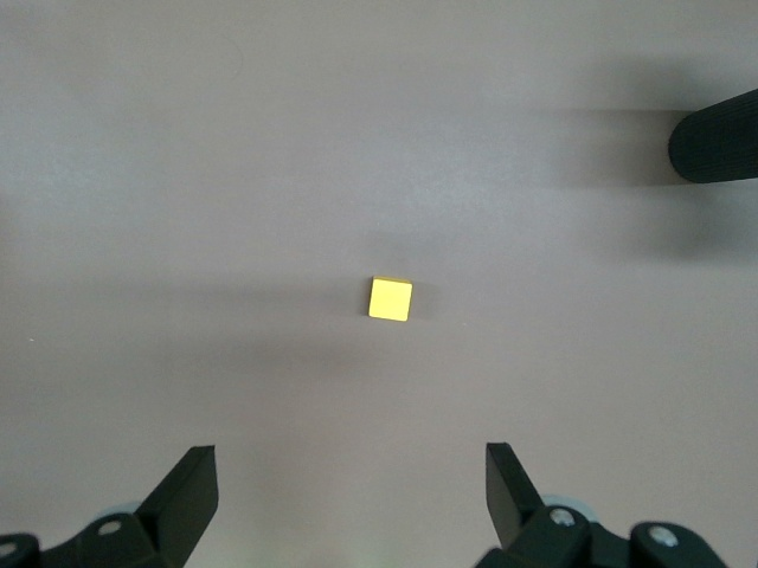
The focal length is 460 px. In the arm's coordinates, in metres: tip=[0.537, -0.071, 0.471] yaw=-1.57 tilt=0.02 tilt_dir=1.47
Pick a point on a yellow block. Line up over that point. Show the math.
Yellow block: at (391, 292)
Where the gripper would land: (378, 294)
Offset right in the picture ≈ 0.017 m
Offset up in the picture ≈ 0.002 m
Picture right, in the arm's axes = (cos(yaw), sin(yaw)) = (cos(-1.57), sin(-1.57)) = (0.001, -1.000)
Picture up, in the arm's axes = (-sin(yaw), cos(yaw)) = (1.000, 0.001)
Move = offset right × picture right + offset up × picture up = 0.017 × (0.001, -1.000) + 0.002 × (1.000, 0.001) = (0.002, -0.017) m
Goal = tip + move = (0.537, -0.071) + (0.002, -0.017) = (0.539, -0.088) m
Distance to move = √(0.002² + (-0.017)²) = 0.017 m
Already lined up (within 0.02 m)? 0.017 < 0.02, so yes
